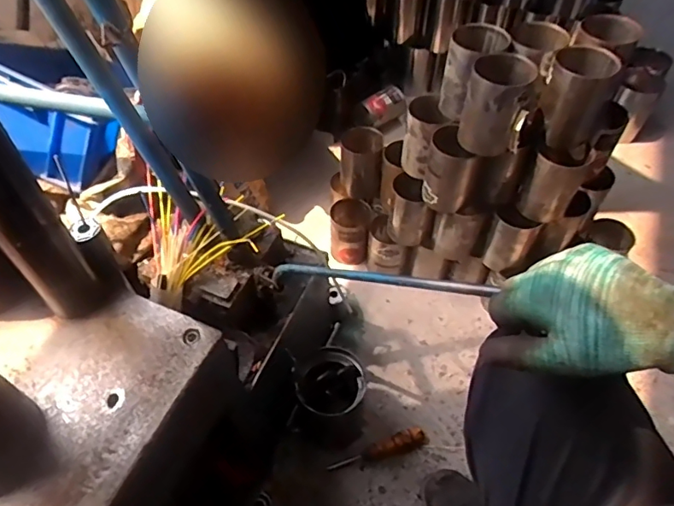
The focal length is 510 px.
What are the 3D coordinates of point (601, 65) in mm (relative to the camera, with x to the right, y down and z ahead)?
(402, -285, 791)

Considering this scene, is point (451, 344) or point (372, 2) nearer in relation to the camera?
point (451, 344)

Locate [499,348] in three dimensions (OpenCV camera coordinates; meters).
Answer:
(0.128, 0.075, 0.406)

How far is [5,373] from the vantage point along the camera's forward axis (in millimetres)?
537

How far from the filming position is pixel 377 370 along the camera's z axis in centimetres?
102.1

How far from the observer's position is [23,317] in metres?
0.578

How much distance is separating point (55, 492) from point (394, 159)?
78.8 cm

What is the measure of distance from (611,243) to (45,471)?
1.094m

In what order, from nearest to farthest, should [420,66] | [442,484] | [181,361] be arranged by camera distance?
[181,361]
[442,484]
[420,66]

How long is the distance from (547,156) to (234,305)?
554 mm

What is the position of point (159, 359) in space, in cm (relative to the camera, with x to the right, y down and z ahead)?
(-19.5, 11.7, 54.7)

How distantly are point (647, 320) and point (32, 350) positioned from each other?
596 millimetres

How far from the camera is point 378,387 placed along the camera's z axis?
3.264 ft

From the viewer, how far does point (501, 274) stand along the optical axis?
3.344 feet

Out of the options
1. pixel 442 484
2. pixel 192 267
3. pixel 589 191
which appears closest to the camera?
pixel 192 267

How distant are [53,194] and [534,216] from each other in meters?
0.810

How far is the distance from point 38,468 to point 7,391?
0.083 metres

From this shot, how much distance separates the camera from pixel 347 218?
1.168 meters

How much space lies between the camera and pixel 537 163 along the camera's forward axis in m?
0.847

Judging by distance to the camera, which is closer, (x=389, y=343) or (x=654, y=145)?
(x=389, y=343)

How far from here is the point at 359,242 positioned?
1.116 metres

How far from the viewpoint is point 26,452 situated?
46.6 centimetres
